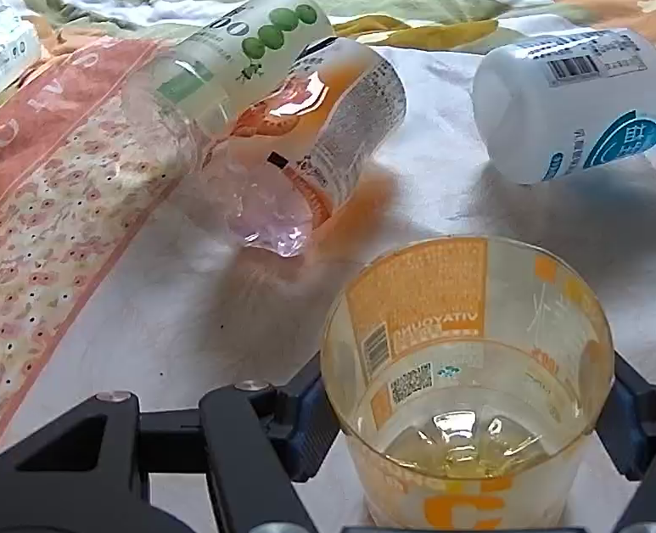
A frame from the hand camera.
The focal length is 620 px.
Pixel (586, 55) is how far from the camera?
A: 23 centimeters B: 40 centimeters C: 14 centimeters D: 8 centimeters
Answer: A
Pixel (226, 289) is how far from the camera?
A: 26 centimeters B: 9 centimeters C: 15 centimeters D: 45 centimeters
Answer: A
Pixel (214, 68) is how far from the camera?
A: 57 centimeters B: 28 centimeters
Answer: B
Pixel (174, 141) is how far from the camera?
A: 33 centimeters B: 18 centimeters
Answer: A
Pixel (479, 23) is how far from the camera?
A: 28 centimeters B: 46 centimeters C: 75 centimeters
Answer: C
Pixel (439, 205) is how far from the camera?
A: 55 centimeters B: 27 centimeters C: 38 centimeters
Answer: B
